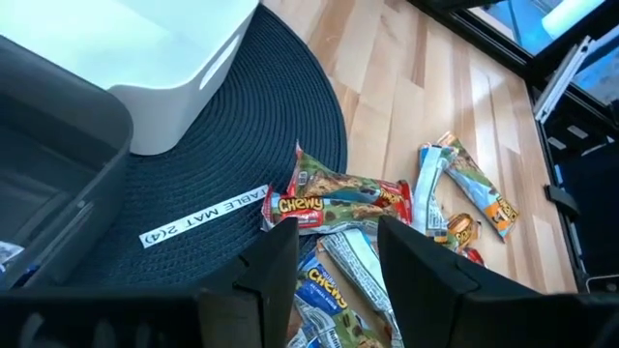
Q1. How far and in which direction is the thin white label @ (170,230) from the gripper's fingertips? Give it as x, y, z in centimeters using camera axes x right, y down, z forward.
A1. (-10.3, 1.6, 9.6)

